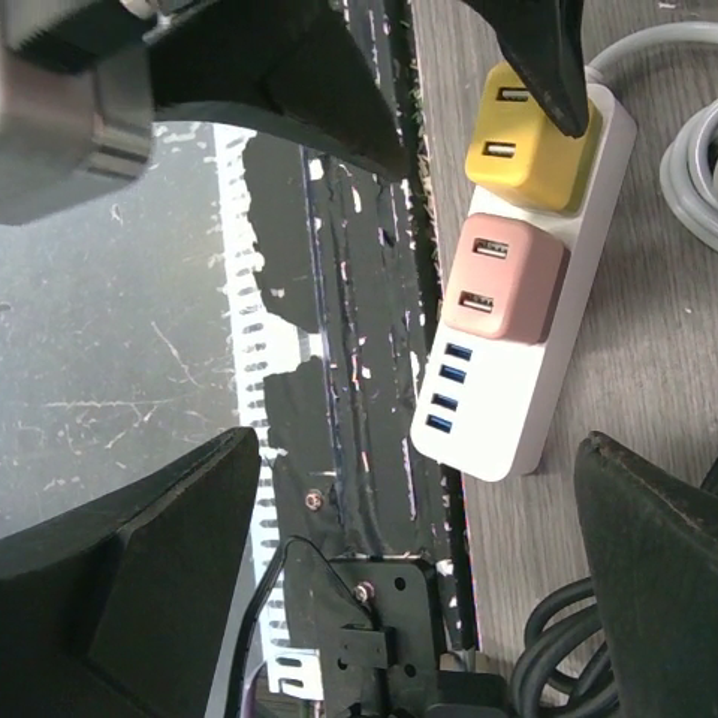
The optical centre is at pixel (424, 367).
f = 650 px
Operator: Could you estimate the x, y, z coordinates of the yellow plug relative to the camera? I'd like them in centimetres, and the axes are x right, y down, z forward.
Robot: (3.3, -6.4, 20.4)
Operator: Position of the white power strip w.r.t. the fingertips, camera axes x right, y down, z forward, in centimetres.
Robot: (3.3, -1.4, 10.7)
